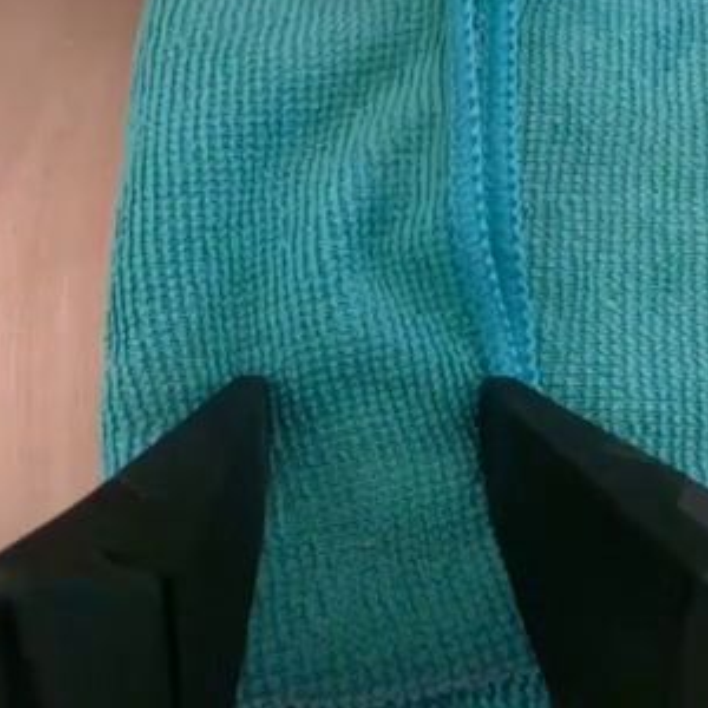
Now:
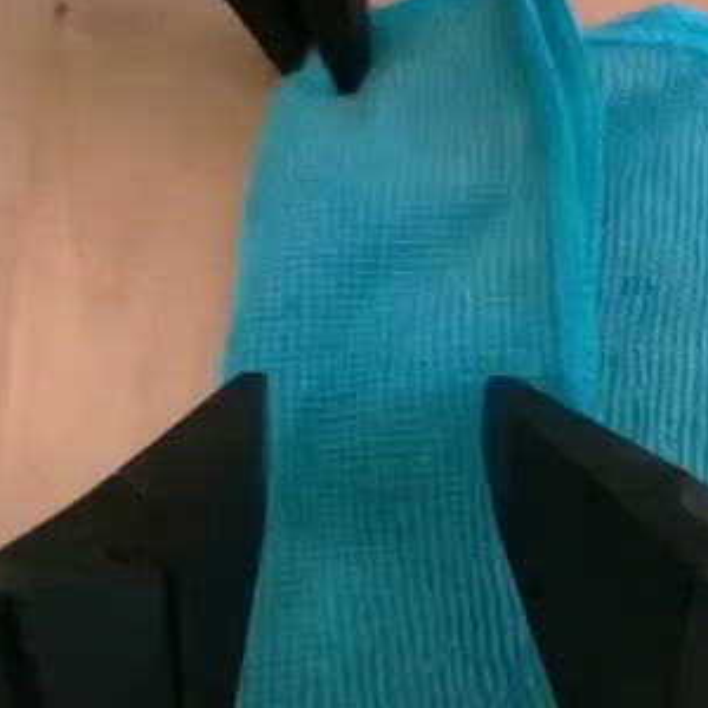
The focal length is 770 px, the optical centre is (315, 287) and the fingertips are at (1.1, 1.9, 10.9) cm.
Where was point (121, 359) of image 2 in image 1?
[2, 251]
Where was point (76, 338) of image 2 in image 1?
out of view
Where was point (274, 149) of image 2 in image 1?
[162, 17]
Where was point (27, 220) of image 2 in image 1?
out of view
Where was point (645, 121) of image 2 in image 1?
out of view
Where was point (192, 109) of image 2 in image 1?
out of view
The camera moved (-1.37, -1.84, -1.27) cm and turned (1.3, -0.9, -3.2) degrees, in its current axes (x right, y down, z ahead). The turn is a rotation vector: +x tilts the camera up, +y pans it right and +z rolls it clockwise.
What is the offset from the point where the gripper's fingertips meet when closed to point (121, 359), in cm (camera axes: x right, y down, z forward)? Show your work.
Match in image 1: (2, 251)
Lens distortion: small
Without the rotation = (2, 251) rotated by (-1.3, 0.9, 3.2) degrees = (18, 252)
Shift in y = 252 - 359 = -107 px
Pixels from centre = 252 - 287 = -35 px
Depth = (focal length * move down - pixels from centre * move ahead) / shift = (770 * (-1.84) - (-35) * (-1.27)) / (-107) = (-1416.8 - 44.45) / (-107) = -1461.25 / (-107) = 13.7 cm
Right of the camera = (x - centre x) * depth / focal length = (121 - 315) * 13.7 / 770 = -3.5 cm
Down from the camera = (y - centre y) * depth / focal length = (359 - 287) * 13.7 / 770 = 1.3 cm
Offset = (right, down, depth) - fingertips = (-3.5, 1.3, 13.7) - (1.1, 1.9, 10.9) = (-4.6, -0.6, 2.8) cm
Between the fingers? no
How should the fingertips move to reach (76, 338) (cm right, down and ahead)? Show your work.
Match in image 1: out of view, so can't triangulate
Depth by eye ≈ 13.8 cm
Right of the camera = (x - centre x) * depth / focal length = (76 - 315) * 13.8 / 770 = -4.3 cm
Down from the camera = (y - centre y) * depth / focal length = (338 - 287) * 13.8 / 770 = 0.9 cm
Offset = (right, down, depth) - fingertips = (-4.3, 0.9, 13.8) - (1.1, 1.9, 10.9) = (-5.4, -1.0, 2.9) cm
Between the fingers? no
